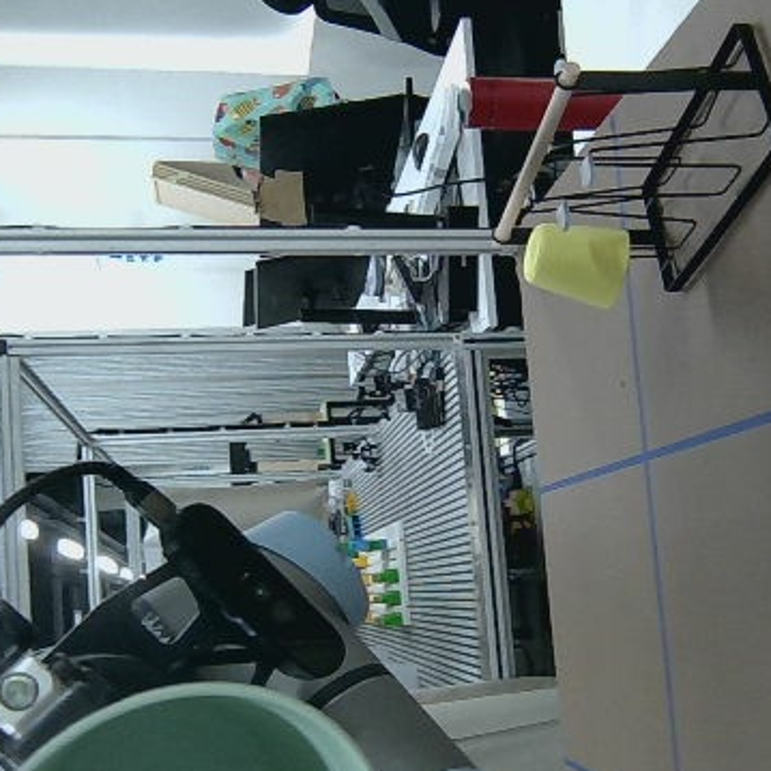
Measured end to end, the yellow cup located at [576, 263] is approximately 9.4 centimetres.
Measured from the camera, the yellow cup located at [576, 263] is 91.5 centimetres away.
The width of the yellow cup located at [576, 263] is 6.6 centimetres.
